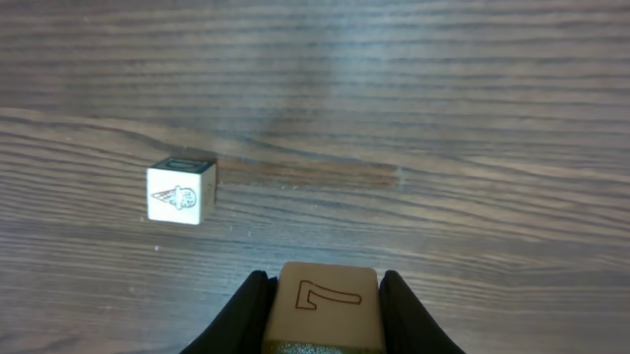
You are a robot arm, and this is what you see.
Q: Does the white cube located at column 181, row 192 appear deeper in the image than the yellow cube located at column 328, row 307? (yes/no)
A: yes
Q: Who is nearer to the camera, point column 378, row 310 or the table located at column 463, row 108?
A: point column 378, row 310
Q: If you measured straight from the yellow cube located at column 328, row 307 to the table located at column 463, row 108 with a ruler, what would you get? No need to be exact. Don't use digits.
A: sixteen centimetres
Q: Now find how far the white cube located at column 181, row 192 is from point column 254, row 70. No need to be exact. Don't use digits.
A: eight centimetres
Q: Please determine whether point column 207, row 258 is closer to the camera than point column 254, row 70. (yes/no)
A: no
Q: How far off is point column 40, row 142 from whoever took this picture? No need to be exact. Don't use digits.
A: twenty centimetres
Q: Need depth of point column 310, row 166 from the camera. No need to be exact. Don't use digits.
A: twenty centimetres
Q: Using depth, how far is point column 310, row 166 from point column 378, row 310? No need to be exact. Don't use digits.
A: thirteen centimetres
